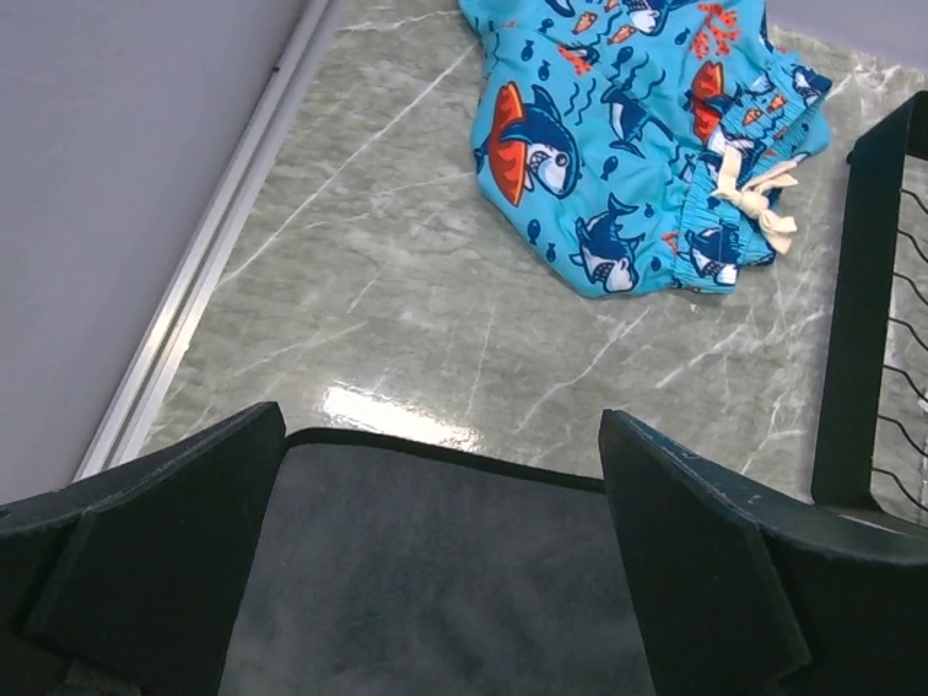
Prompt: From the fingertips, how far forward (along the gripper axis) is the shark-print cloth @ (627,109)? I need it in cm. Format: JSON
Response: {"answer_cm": 30.1}

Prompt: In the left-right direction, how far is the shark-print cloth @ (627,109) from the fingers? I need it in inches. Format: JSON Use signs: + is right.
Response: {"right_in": 4.6}

